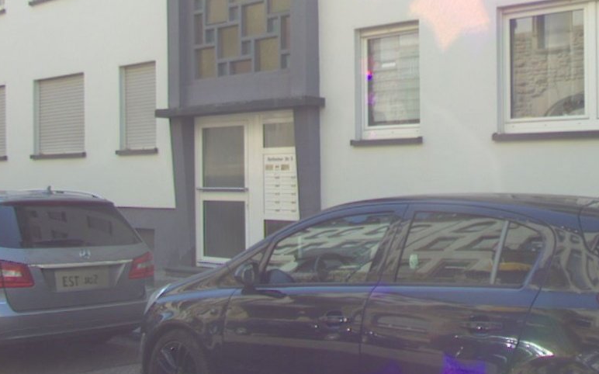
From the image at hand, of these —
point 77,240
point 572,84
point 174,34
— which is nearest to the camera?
point 77,240

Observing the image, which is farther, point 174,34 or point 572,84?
point 174,34

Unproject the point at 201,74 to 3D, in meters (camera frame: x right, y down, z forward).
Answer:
(-1.45, -1.65, 11.81)

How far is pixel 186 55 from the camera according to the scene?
11624mm

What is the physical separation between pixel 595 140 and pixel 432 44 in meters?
2.24

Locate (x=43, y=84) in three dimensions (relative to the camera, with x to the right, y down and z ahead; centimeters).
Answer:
(-471, -184, 1477)

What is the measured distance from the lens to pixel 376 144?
9.34 metres

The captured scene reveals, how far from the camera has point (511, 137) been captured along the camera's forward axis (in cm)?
813

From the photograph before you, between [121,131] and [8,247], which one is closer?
[8,247]

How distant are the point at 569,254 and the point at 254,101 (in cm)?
776

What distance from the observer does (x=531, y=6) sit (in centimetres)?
806

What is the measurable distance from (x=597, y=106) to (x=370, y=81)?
3025 millimetres

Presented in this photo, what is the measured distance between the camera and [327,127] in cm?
992

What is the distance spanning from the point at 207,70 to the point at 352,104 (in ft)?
10.2

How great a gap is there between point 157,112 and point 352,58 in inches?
154

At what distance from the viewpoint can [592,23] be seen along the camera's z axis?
25.1ft

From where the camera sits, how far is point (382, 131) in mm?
9474

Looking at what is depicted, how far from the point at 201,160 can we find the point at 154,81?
5.68 ft

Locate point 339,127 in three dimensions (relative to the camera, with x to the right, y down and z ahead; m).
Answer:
(0.53, -0.73, 9.80)

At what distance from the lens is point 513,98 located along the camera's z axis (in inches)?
327

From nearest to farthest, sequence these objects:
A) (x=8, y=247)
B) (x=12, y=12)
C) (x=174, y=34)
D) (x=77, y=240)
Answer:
(x=8, y=247)
(x=77, y=240)
(x=174, y=34)
(x=12, y=12)

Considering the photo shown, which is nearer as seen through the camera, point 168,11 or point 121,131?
point 168,11

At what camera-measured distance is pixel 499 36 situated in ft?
27.1
